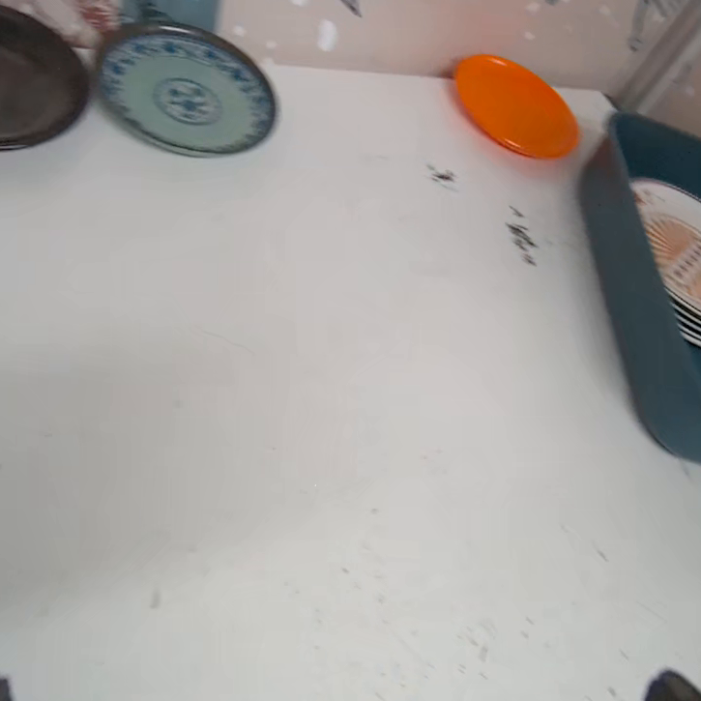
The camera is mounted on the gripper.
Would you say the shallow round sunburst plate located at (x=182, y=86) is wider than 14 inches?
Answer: No.
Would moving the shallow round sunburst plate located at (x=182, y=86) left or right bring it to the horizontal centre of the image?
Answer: Right.
